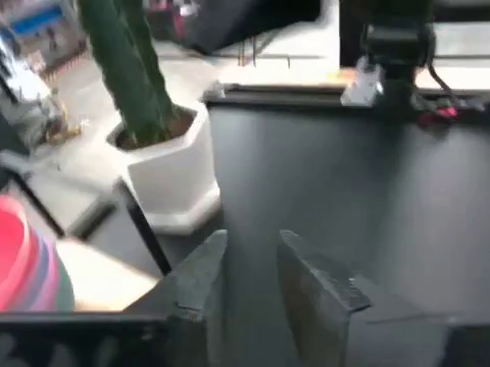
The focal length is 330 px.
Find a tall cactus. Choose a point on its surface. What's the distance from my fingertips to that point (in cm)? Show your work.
Where the fingertips would meet: at (254, 244), depth ≈ 11.0 cm
Tall cactus: at (112, 19), depth ≈ 29.8 cm
Forward = object depth - fingertip depth = 29.8 - 11.0 = 18.8 cm
Right of the fingertips ≈ -11.1 cm
Down from the fingertips ≈ -17.1 cm
Distance = √(forward² + right² + down²) = √(18.8² + (-11.1)² + (-17.1)²) = 27.7 cm
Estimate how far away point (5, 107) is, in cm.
308.3
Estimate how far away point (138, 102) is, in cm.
36.1
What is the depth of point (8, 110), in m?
3.038
